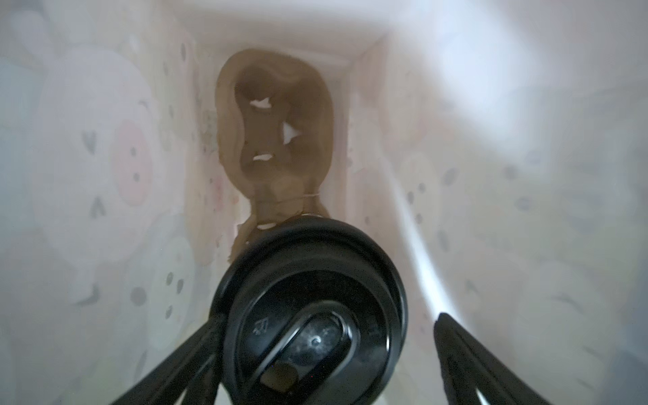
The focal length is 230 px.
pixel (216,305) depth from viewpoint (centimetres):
9
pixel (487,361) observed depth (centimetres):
7
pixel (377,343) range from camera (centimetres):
9
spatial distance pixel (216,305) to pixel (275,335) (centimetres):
3
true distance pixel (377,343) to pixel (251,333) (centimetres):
5
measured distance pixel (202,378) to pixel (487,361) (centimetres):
9
